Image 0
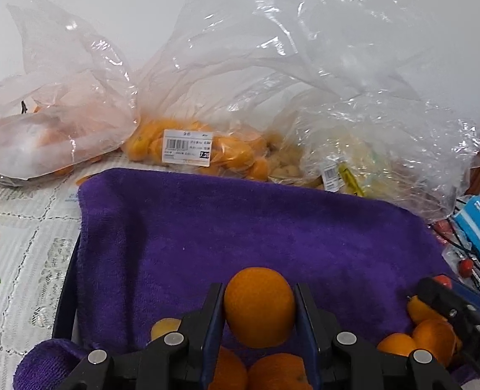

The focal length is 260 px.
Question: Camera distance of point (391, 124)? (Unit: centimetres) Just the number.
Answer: 21.2

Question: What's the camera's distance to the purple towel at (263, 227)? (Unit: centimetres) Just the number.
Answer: 23.0

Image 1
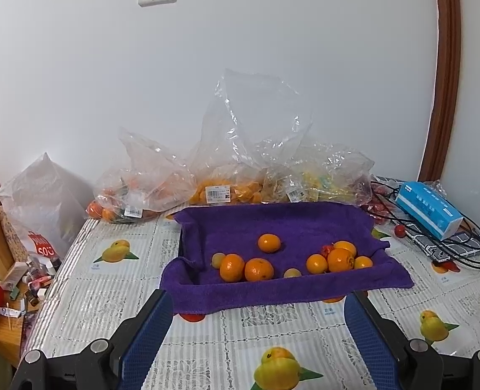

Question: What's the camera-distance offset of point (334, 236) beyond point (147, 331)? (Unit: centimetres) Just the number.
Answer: 38.5

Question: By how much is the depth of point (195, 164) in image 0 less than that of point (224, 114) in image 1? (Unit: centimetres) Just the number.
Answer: 15.6

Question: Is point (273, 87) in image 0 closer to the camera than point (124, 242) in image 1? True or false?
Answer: true

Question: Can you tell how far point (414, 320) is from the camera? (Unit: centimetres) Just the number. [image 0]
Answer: 16.6

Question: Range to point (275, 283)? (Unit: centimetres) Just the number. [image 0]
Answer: 9.9

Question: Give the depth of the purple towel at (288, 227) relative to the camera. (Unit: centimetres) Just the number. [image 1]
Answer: 49.2

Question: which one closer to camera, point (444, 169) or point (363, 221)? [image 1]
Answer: point (363, 221)

